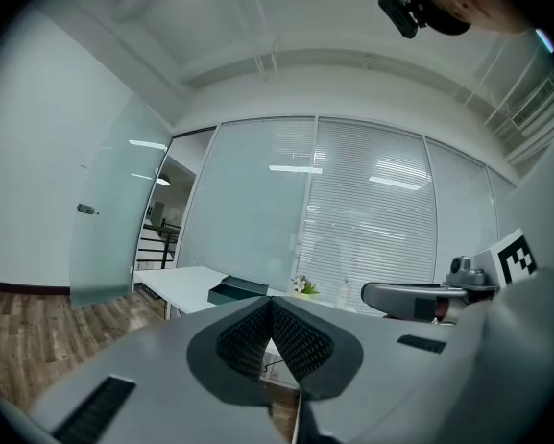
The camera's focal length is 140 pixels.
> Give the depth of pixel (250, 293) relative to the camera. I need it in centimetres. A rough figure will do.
72
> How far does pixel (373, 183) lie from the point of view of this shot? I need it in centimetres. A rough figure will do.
105
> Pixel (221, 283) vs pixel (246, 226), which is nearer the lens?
pixel (221, 283)
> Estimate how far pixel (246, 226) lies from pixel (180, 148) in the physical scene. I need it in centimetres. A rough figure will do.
224
